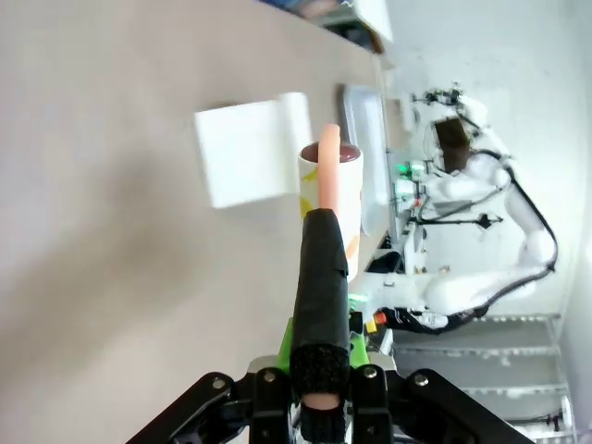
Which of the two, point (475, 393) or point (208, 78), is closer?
point (208, 78)

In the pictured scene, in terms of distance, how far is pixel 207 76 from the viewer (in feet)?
1.080

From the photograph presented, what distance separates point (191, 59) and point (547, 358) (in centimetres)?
432.3

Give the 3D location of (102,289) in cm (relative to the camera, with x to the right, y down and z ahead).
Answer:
(-15.2, 4.9, 23.1)

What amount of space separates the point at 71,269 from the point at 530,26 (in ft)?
13.438

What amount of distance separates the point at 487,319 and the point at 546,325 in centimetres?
84.8

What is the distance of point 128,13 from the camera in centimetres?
22.6

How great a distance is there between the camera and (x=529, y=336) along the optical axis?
330.9 centimetres

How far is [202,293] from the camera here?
33.6cm

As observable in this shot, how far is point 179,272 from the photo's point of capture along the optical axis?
30.8 cm

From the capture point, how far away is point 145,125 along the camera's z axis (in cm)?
26.4

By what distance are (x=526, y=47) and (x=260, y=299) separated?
150.97 inches

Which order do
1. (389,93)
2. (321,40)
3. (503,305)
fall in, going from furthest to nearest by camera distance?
(503,305)
(389,93)
(321,40)

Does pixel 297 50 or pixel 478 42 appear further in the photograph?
pixel 478 42

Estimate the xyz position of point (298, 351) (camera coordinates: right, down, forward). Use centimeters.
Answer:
(0.1, 3.8, 9.9)

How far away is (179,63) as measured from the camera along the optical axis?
292 millimetres

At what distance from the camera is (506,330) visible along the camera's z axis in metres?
3.525

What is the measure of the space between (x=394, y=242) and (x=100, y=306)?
2.095 meters

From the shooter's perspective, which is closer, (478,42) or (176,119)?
(176,119)

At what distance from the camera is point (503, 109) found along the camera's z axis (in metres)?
2.951

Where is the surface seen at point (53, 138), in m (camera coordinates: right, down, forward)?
(-0.172, -0.063, 0.188)

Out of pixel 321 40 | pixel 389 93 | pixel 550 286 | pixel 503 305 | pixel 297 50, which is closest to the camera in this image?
pixel 297 50

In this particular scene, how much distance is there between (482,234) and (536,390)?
74.10 inches
